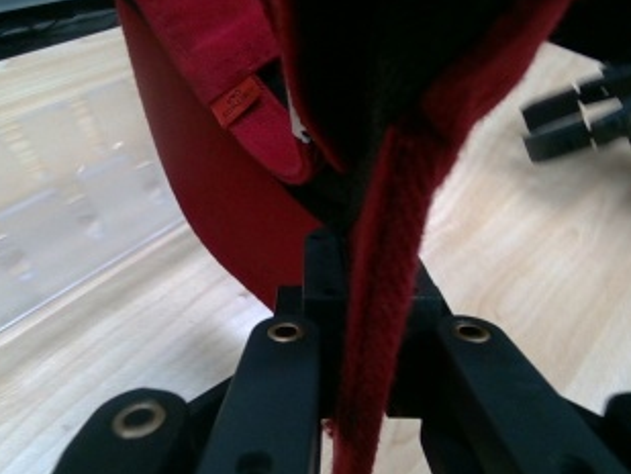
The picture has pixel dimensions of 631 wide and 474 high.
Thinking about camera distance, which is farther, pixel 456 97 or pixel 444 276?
pixel 444 276

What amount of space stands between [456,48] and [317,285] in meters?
0.048

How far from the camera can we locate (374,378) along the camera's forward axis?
74 millimetres

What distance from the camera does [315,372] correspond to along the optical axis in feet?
0.213

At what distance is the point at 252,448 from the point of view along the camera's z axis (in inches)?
2.01

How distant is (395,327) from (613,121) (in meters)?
0.375

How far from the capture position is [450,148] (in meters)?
0.060

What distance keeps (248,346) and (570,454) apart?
0.149 ft

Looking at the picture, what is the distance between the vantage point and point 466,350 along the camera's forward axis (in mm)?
71

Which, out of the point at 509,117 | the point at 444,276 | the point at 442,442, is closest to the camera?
the point at 442,442

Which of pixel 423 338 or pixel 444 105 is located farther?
pixel 423 338

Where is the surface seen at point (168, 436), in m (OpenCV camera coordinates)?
(-0.018, 0.025, 0.055)

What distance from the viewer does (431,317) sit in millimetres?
81

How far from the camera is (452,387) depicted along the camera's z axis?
2.73 inches

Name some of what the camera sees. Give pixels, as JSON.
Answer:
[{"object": "small sewn label", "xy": [237, 99]}]

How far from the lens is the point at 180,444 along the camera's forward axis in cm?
5.7

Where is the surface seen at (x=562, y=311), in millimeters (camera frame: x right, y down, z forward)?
(171, 52, 307)
